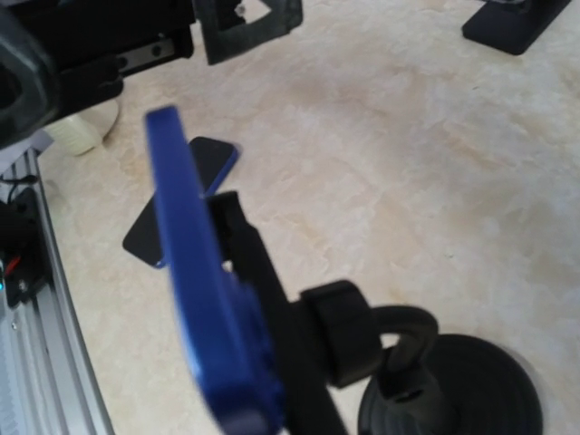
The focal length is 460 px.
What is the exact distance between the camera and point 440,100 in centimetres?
39.7

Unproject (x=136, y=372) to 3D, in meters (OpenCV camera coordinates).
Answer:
(-0.129, 0.135, 0.380)

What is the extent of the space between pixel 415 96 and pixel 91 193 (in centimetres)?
39.6

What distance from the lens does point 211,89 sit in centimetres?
55.5

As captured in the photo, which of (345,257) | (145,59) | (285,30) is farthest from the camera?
(345,257)

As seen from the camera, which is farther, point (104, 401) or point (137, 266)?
point (137, 266)

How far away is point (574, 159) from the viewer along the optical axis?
0.314 meters

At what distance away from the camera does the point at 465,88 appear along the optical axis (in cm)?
39.2

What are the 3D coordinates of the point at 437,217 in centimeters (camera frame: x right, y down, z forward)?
(11.5, 0.0, 33.9)

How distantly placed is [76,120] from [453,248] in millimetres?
478

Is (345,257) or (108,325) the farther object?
(108,325)

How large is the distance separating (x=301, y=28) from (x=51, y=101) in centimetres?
48.1

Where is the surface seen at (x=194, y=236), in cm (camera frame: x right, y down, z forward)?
(-1.4, 0.3, 6.9)

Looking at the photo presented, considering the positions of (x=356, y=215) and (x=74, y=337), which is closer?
(x=356, y=215)

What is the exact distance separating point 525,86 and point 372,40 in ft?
0.584

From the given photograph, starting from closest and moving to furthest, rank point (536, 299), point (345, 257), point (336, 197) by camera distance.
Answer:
1. point (536, 299)
2. point (345, 257)
3. point (336, 197)

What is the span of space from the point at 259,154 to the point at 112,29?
0.870 feet

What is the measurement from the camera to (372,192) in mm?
376

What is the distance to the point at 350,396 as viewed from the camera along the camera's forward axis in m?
0.298

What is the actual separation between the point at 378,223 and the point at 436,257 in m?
0.056

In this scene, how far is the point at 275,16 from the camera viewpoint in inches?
6.79

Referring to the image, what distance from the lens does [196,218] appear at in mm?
72

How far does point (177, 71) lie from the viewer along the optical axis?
2.030ft
